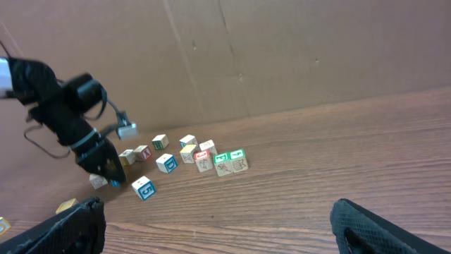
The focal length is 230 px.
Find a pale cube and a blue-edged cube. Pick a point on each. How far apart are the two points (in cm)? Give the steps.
Pale cube: at (202, 158), depth ≈ 46.3 cm
Blue-edged cube: at (143, 186), depth ≈ 44.0 cm
Difference in the image plane ≈ 12.4 cm
Depth difference = 46.3 - 44.0 = 2.3 cm
Distance = sqrt(difference in the image plane^2 + depth difference^2) = sqrt(12.4^2 + 2.3^2) = 12.6 cm
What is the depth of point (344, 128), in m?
0.457
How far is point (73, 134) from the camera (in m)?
0.425
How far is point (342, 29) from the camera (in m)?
0.493
